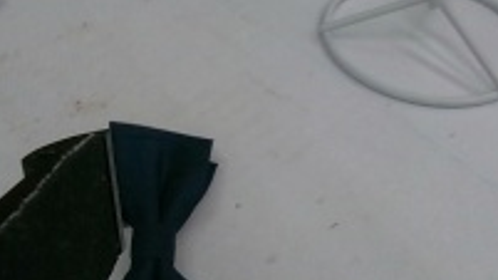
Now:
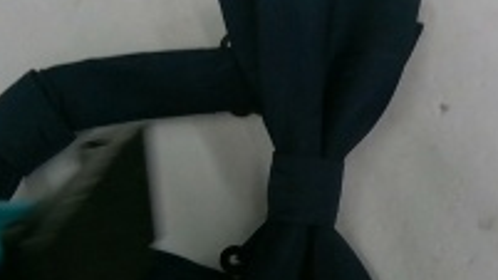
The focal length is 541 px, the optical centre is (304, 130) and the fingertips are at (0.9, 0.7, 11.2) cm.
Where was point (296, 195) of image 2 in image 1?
[146, 243]
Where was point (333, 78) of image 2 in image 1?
[164, 189]
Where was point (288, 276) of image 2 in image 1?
out of view
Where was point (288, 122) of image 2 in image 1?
[138, 208]
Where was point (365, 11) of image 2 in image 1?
[180, 156]
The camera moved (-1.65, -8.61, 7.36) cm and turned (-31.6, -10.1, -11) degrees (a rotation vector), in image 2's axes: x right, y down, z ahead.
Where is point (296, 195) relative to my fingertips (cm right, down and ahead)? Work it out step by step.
Same point in image 1: (146, 243)
Lens distortion: small
With the camera's turn undone = (146, 243) rotated by (31.6, 10.1, 11) degrees = (253, -87)
Shift in y = -87 - 195 = -282 px
Pixels from centre = -87 - 130 = -217 px
Depth = (focal length * move down - pixels from centre * move ahead) / shift = (541 * (-8.61) - (-217) * 7.36) / (-282) = (-4658.01 - (-1597.12)) / (-282) = -3060.89 / (-282) = 10.9 cm
Right of the camera = (x - centre x) * depth / focal length = (296 - 304) * 10.9 / 541 = -0.2 cm
Down from the camera = (y - centre y) * depth / focal length = (195 - 130) * 10.9 / 541 = 1.3 cm
From the fingertips = (right, down, depth) - fingertips = (-0.2, 1.3, 10.9) - (0.9, 0.7, 11.2) = (-1.1, 0.6, -0.3) cm
Would the fingertips close on that exact spot? yes
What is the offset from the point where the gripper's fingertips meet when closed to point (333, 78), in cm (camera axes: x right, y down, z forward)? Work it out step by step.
Same point in image 1: (164, 189)
Lens distortion: small
With the camera's turn undone = (164, 189) rotated by (31.6, 10.1, 11) degrees = (276, -144)
Shift in y = -144 - 78 = -222 px
Pixels from centre = -144 - 130 = -274 px
Depth = (focal length * move down - pixels from centre * move ahead) / shift = (541 * (-8.61) - (-274) * 7.36) / (-222) = (-4658.01 - (-2016.64)) / (-222) = -2641.37 / (-222) = 11.9 cm
Right of the camera = (x - centre x) * depth / focal length = (333 - 304) * 11.9 / 541 = 0.6 cm
Down from the camera = (y - centre y) * depth / focal length = (78 - 130) * 11.9 / 541 = -1.1 cm
From the fingertips = (right, down, depth) - fingertips = (0.6, -1.1, 11.9) - (0.9, 0.7, 11.2) = (-0.3, -1.8, 0.7) cm
Would the fingertips close on that exact spot? maybe
